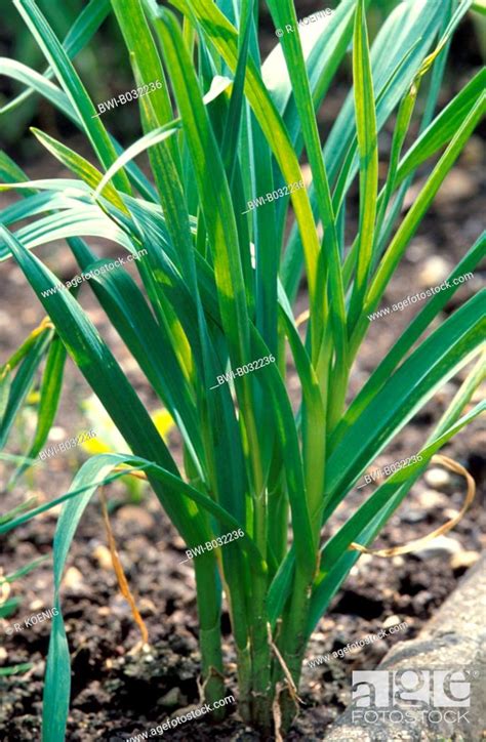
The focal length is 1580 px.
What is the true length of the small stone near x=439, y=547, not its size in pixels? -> 3.6cm
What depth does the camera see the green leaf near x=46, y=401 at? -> 103.1cm
